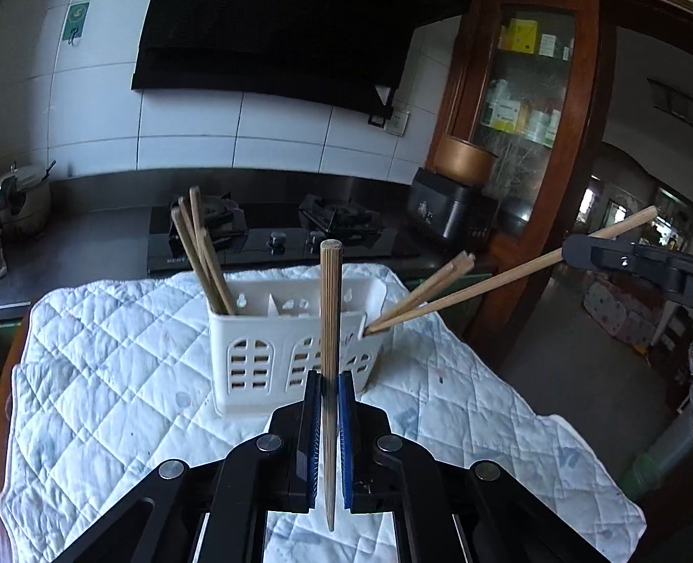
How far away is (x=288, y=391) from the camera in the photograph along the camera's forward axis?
32.6cm

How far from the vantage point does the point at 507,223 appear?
44.91 inches

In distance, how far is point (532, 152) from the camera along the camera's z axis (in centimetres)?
99.5

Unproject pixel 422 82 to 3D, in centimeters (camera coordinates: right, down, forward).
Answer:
(33.4, -85.8, 114.0)

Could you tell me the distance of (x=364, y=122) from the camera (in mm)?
1128

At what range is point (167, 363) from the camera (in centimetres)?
35.5

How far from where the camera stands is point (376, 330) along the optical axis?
33.5cm

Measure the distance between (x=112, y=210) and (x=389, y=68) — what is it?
105.8 cm

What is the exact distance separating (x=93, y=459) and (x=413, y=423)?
38.2cm

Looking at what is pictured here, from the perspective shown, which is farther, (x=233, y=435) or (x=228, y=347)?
(x=233, y=435)

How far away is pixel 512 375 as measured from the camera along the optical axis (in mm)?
1788

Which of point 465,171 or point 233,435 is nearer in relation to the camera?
point 233,435

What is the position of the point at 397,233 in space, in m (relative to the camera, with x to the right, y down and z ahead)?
(0.174, -0.164, 1.071)

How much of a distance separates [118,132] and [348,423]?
106.7 cm

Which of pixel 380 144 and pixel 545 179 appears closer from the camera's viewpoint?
pixel 545 179

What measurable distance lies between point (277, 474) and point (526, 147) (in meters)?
1.324

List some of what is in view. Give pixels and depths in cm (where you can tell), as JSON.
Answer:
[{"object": "upright chopstick", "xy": [330, 358], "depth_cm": 11.4}, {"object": "white utensil caddy", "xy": [296, 358], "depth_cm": 30.5}, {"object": "quilted cloth", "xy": [111, 379], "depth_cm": 30.3}, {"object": "slanted chopstick", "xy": [491, 287]}]

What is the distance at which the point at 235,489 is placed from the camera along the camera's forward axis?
0.056 metres
